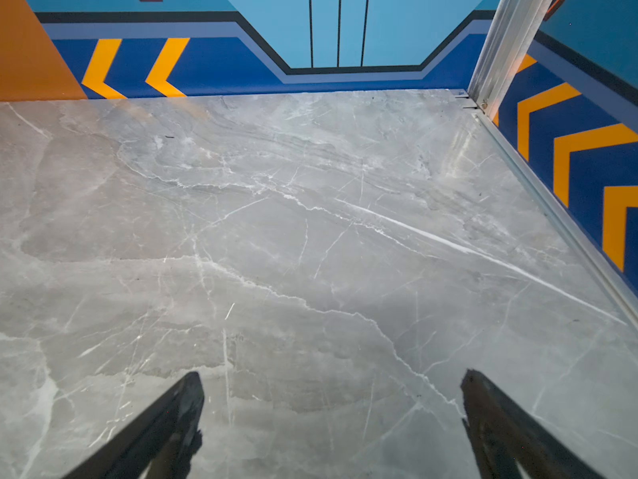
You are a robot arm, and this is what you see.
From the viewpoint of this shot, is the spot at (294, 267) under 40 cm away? yep
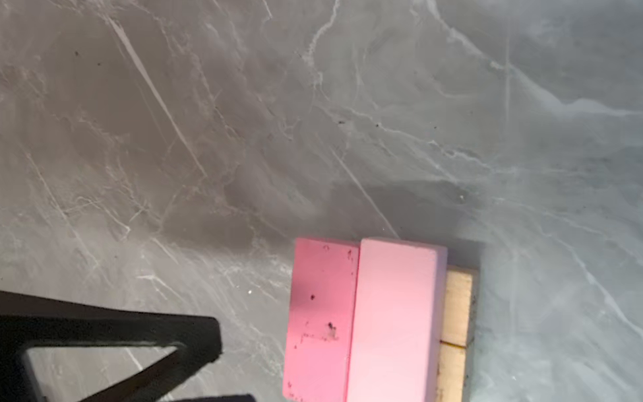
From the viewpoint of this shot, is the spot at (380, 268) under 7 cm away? nope
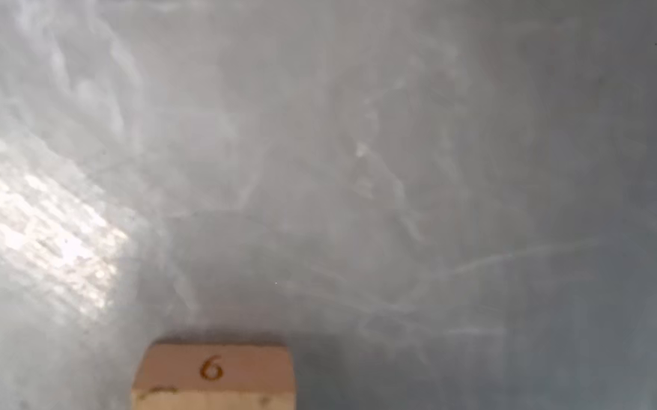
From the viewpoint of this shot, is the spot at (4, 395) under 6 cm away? nope
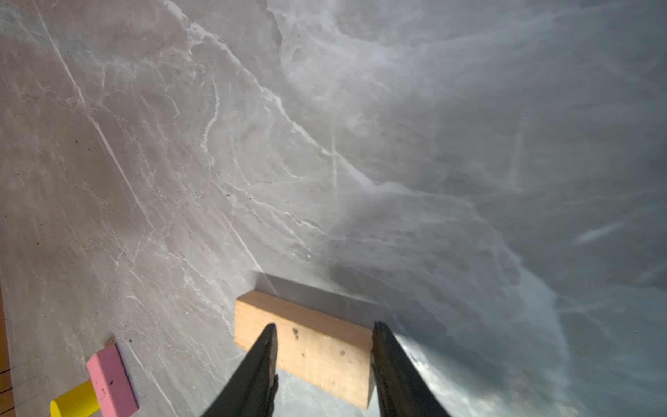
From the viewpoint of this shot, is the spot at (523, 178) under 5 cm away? nope
